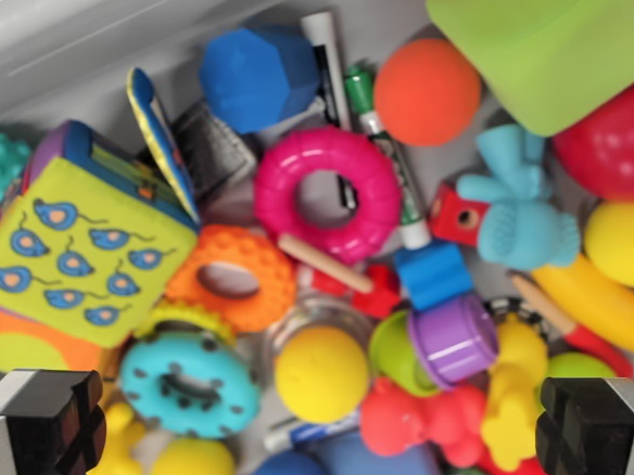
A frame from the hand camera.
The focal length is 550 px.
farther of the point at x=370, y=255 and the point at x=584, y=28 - The point at x=370, y=255
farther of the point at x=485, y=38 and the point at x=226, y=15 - The point at x=226, y=15
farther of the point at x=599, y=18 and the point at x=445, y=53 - The point at x=445, y=53
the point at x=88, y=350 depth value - 32.3 centimetres
